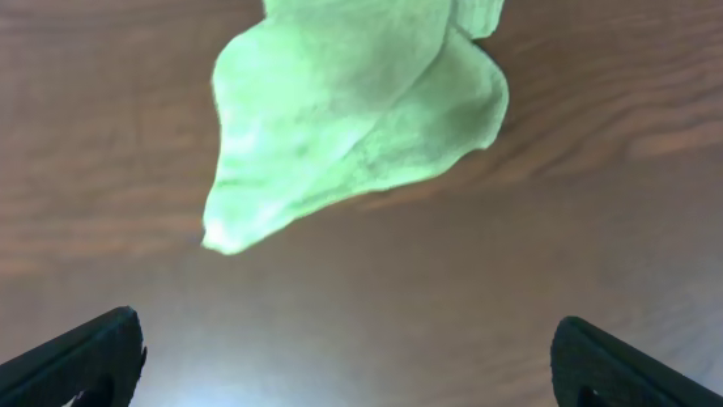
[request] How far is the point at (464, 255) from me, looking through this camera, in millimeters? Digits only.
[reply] 335
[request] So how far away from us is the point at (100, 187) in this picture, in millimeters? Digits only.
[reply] 335
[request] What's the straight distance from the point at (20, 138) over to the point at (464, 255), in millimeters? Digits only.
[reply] 378
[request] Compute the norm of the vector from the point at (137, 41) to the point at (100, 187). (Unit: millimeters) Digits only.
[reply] 130
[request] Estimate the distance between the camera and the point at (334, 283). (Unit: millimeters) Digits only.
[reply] 330
